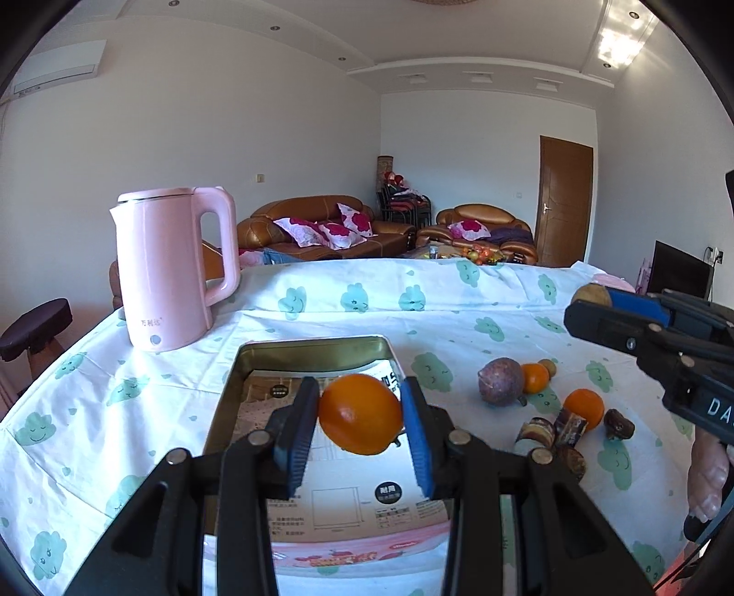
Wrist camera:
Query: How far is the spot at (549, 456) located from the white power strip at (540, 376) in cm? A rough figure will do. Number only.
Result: Not in the image
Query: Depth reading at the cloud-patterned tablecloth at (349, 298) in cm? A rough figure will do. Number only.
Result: 44
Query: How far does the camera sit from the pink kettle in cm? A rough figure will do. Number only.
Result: 31
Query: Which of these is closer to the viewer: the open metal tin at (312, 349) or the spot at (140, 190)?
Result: open metal tin at (312, 349)
